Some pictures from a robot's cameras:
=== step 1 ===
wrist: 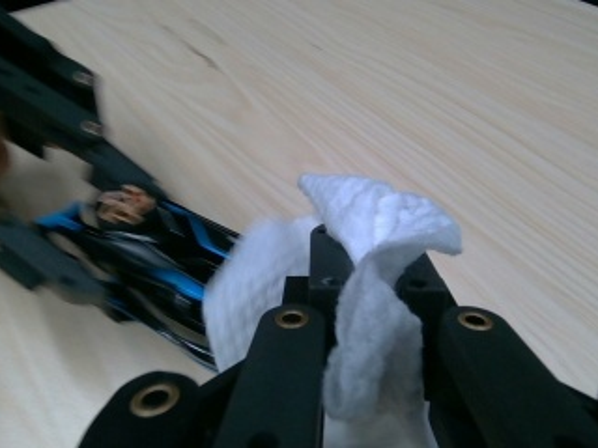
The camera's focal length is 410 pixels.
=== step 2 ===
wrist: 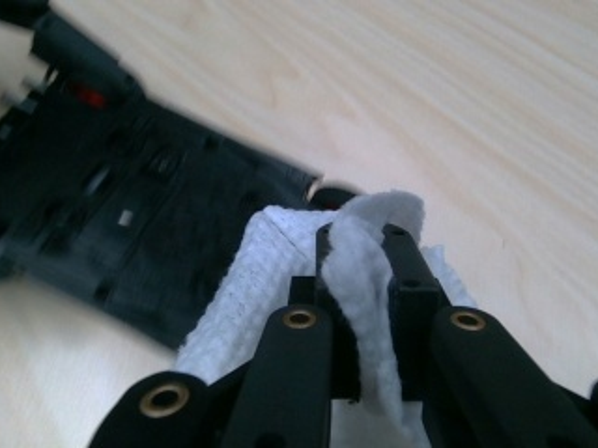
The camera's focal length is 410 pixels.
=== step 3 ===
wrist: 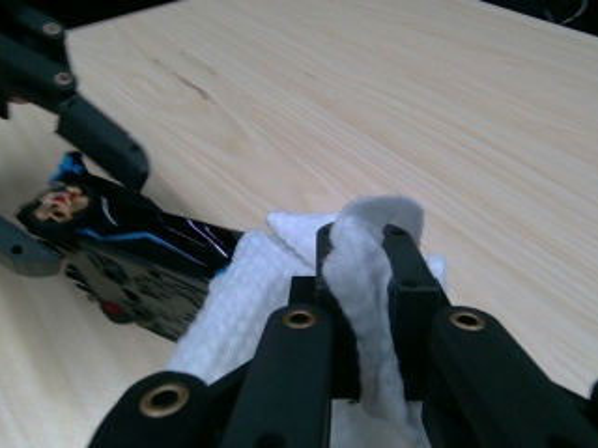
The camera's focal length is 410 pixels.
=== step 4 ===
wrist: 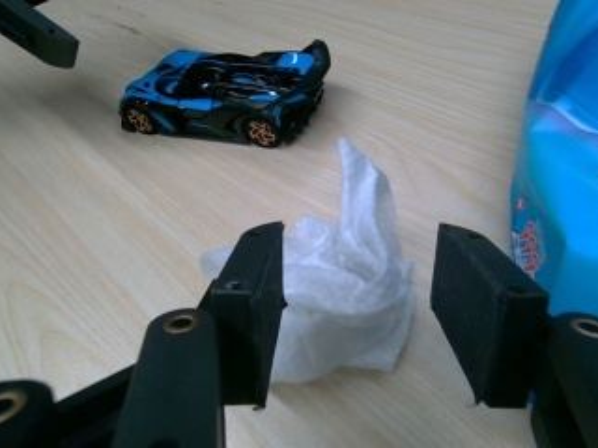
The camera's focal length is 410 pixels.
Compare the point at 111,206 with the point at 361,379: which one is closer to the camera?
That would be the point at 361,379.
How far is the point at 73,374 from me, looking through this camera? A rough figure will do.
Maybe 17 centimeters.
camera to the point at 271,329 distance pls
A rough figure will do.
It's about 8 centimeters away.
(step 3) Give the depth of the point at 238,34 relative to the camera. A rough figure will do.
Its depth is about 39 centimeters.
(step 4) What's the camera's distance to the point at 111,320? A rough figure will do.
It's 19 centimeters away.
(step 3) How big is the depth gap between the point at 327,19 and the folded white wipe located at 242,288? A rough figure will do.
Around 32 centimeters deeper.
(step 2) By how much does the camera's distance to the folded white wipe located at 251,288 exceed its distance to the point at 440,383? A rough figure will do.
Looks like 2 centimeters.
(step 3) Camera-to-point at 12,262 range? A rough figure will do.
13 centimeters.
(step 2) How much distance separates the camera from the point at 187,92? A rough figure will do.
About 19 centimeters.
